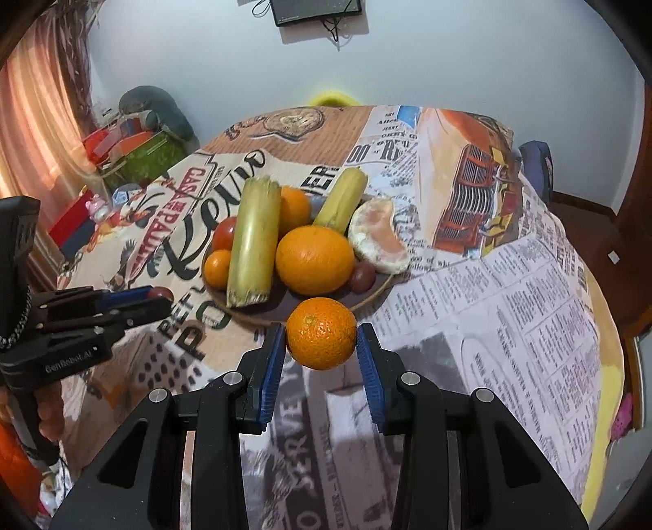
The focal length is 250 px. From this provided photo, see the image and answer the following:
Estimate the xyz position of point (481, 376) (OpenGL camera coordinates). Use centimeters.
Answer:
(11.9, -7.8, -14.4)

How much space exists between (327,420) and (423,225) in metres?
0.214

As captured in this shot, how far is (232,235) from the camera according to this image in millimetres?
216

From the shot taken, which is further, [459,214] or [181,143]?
[181,143]

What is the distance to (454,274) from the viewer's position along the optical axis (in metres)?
0.206

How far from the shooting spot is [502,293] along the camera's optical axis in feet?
0.590

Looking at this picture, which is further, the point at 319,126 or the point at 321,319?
the point at 319,126

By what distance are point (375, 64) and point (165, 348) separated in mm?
1289

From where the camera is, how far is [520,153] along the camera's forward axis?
0.443 metres

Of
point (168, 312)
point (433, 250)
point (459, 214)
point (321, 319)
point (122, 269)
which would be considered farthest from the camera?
point (122, 269)

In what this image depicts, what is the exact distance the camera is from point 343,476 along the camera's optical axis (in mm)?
120

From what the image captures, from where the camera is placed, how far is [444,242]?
0.771 ft

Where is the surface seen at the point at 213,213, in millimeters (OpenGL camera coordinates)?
(-148, 80, -330)

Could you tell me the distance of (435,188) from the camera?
0.941 ft

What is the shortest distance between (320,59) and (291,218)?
3.787 feet

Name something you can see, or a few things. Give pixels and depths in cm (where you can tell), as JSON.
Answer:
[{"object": "yellow-green stalk", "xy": [341, 198], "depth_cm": 25.3}, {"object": "long pale green stalk", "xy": [254, 241], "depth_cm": 18.8}, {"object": "dark red fruit", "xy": [363, 276], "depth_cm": 19.7}, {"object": "small mandarin", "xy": [217, 268], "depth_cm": 19.9}, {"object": "plain white wall", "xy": [448, 53]}, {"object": "smooth red tomato", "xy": [225, 233], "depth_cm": 21.9}]

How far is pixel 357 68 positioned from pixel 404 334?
1.230m

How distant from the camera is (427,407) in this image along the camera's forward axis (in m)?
0.062
